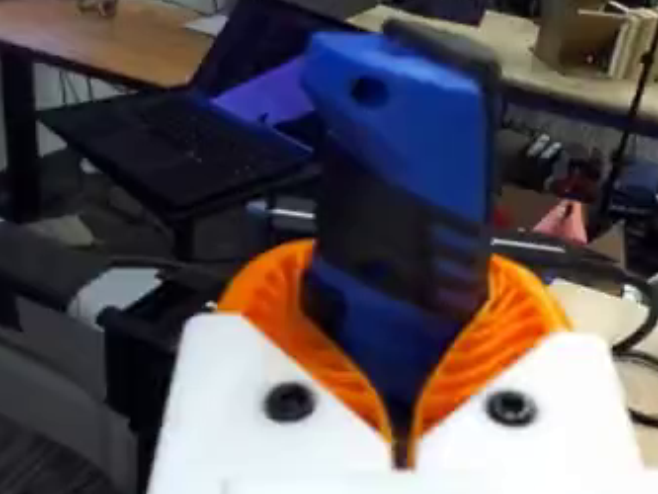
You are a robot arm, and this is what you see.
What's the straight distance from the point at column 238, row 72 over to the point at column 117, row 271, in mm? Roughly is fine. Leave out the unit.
765
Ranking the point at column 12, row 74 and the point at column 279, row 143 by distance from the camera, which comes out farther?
point at column 12, row 74
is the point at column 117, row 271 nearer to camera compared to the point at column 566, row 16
yes
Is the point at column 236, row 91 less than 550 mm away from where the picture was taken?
no
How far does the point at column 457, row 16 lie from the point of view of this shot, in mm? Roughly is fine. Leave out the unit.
2377
